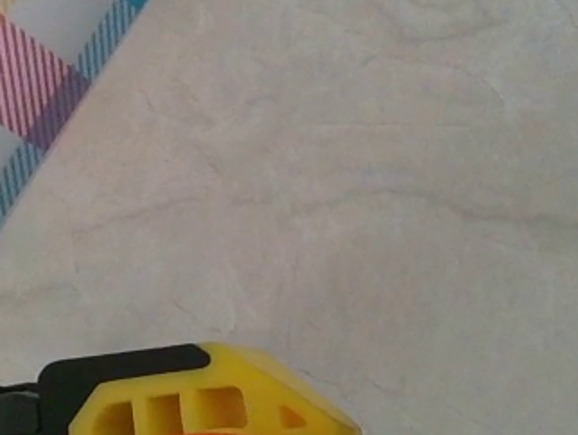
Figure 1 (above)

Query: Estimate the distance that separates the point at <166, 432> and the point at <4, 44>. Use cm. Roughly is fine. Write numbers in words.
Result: fifty-seven centimetres
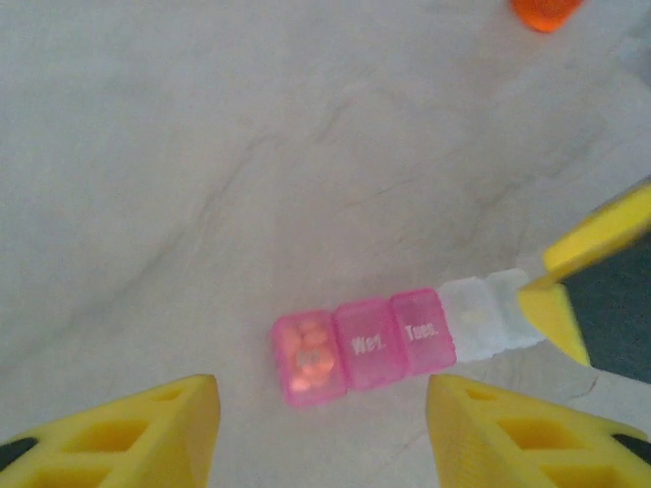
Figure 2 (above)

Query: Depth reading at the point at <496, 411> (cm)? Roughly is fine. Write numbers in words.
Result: seven centimetres
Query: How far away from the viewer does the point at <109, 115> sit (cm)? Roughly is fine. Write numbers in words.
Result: twenty-one centimetres
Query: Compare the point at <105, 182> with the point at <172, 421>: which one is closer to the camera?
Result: the point at <172, 421>
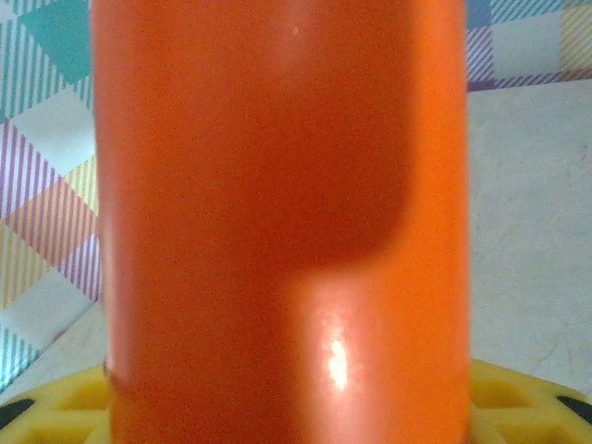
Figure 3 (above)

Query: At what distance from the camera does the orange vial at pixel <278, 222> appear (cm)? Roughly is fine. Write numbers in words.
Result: five centimetres
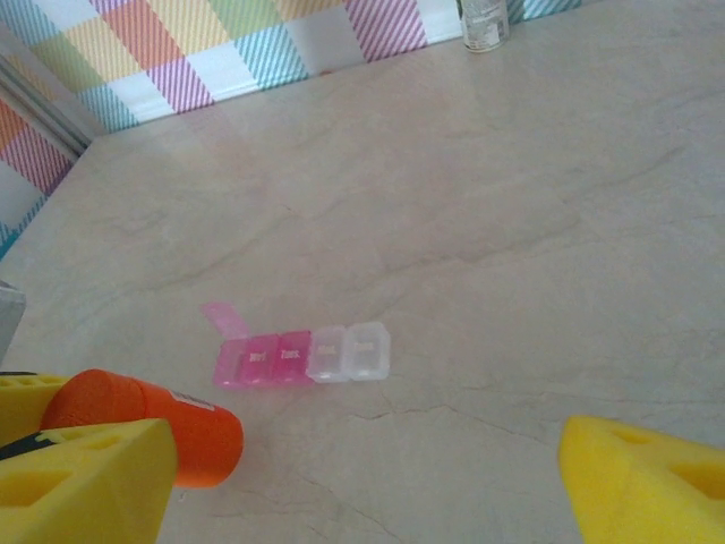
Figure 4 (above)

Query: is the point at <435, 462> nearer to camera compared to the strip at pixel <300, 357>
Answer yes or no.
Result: yes
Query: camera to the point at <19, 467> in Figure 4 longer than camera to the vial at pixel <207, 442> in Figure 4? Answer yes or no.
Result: no
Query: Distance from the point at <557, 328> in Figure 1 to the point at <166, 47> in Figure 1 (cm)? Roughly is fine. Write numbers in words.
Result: thirty-nine centimetres
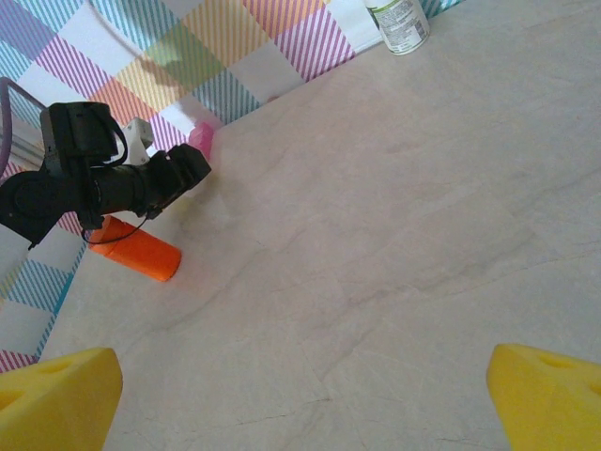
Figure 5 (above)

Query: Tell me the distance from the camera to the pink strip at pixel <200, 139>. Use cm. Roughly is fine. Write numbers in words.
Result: sixty-two centimetres
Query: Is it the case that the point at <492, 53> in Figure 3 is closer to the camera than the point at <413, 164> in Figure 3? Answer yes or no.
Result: no
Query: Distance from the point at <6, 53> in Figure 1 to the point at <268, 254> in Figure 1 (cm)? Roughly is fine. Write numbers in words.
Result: thirty-five centimetres
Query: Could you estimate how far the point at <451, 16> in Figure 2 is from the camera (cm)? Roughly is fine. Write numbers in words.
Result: thirty-one centimetres
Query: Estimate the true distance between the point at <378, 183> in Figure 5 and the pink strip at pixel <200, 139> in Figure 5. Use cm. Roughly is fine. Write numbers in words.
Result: thirty-seven centimetres
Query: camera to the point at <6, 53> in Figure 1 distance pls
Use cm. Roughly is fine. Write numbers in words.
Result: sixty-three centimetres
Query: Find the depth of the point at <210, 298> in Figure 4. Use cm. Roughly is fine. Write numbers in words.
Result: forty-four centimetres
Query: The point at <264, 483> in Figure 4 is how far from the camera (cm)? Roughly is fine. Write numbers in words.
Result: thirty-one centimetres
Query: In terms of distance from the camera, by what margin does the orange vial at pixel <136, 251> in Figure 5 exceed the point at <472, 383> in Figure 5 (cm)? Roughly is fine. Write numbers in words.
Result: twenty-three centimetres
